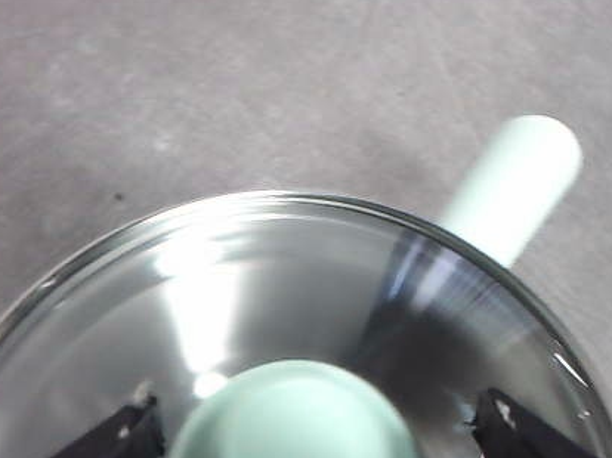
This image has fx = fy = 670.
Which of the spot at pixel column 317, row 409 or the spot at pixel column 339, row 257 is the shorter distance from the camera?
The spot at pixel column 317, row 409.
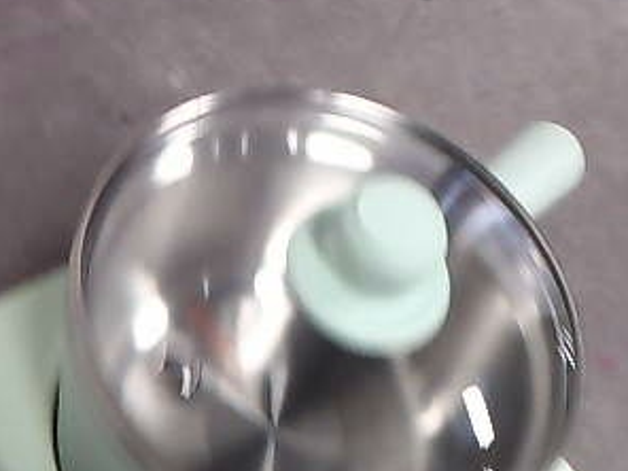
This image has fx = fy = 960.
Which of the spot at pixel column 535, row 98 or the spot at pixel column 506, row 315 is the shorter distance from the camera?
The spot at pixel column 506, row 315.
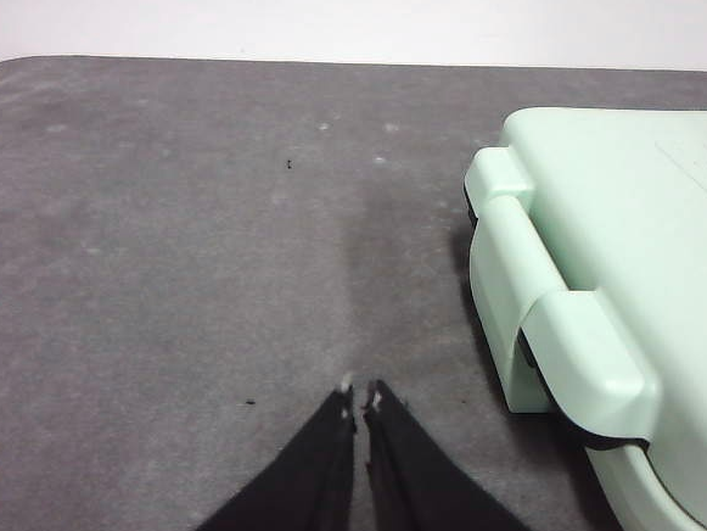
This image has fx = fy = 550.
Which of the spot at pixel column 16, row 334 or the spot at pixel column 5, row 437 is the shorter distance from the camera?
The spot at pixel column 5, row 437.
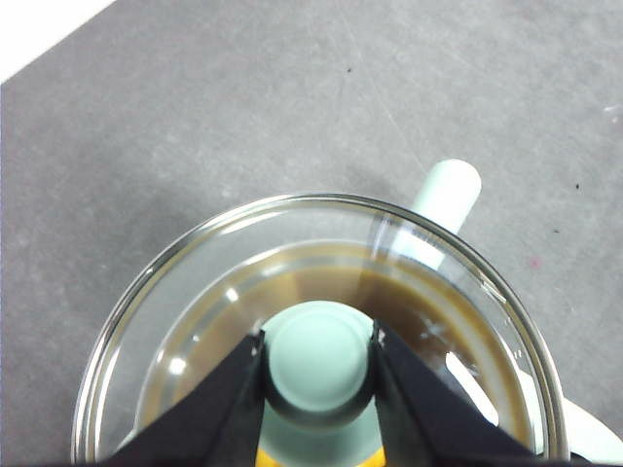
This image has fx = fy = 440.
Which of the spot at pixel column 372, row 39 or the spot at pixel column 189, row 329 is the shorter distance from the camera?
The spot at pixel column 189, row 329.
